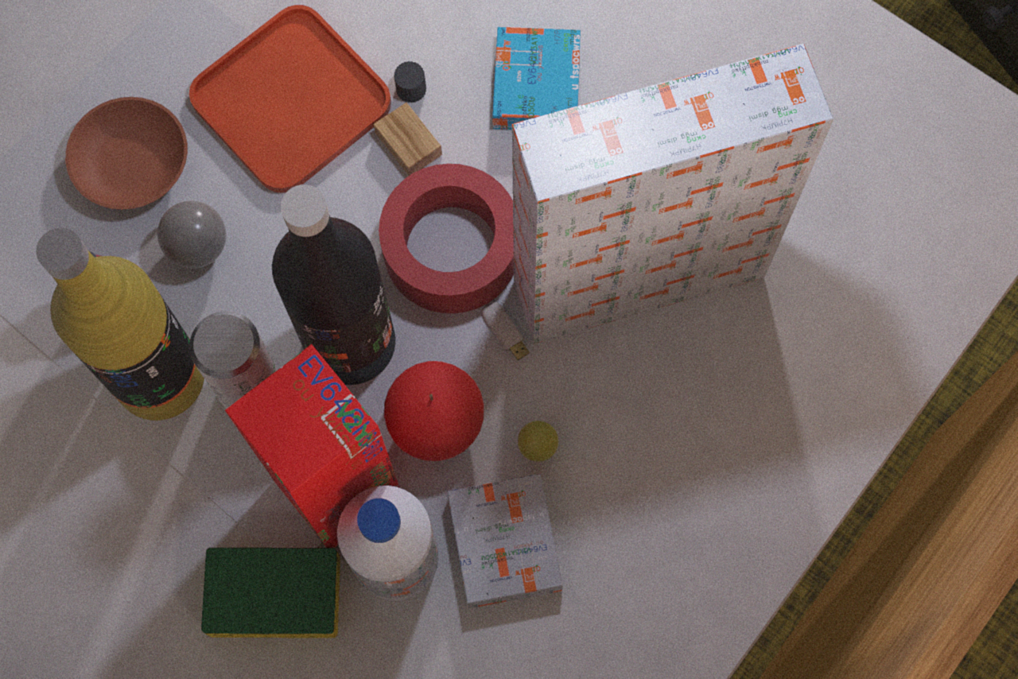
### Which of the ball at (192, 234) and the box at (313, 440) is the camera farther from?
the ball

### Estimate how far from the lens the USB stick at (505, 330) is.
approximately 1.33m

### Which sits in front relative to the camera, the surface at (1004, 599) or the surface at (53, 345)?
the surface at (53, 345)

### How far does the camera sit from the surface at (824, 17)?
approximately 1.42m

